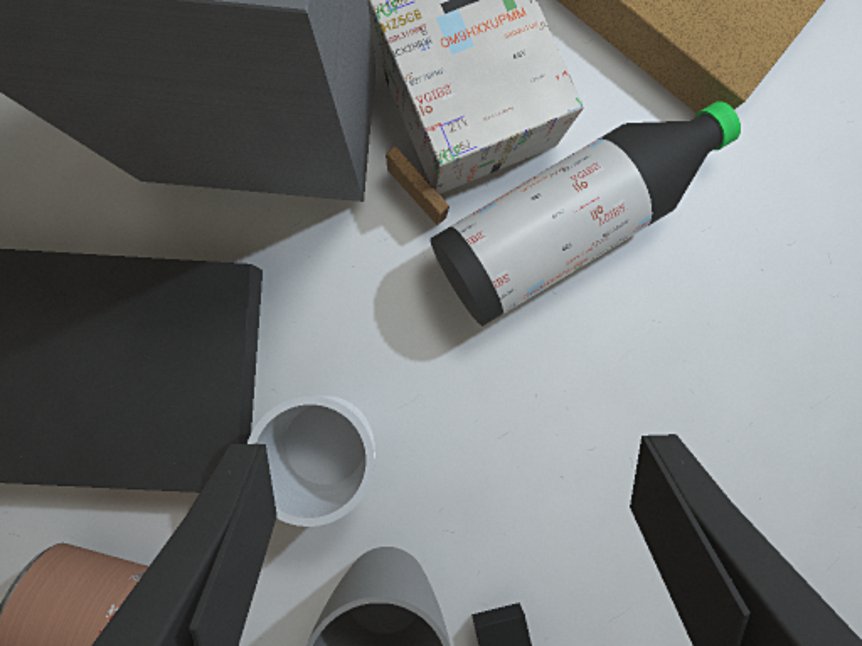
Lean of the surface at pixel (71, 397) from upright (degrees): 90 deg
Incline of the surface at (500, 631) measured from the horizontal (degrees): 1 deg
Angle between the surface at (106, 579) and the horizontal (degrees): 65 deg
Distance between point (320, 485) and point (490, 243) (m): 0.205 m
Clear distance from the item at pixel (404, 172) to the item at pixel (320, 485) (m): 0.139 m
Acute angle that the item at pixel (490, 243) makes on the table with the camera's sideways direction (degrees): 31 deg
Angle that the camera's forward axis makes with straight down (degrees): 3 deg
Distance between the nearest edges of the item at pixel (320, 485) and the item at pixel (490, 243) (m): 0.099 m
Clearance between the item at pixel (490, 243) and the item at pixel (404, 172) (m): 0.010 m
